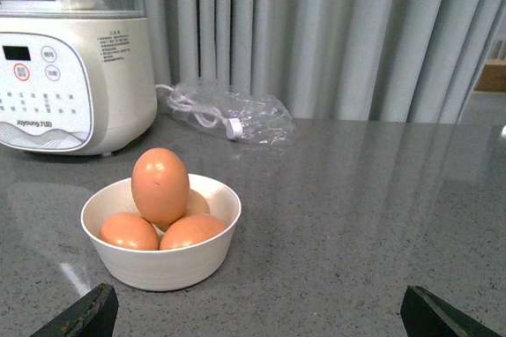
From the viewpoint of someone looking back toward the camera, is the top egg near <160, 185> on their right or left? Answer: right
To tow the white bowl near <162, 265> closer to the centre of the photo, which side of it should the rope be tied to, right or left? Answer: right
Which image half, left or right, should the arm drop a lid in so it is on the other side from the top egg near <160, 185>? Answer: right
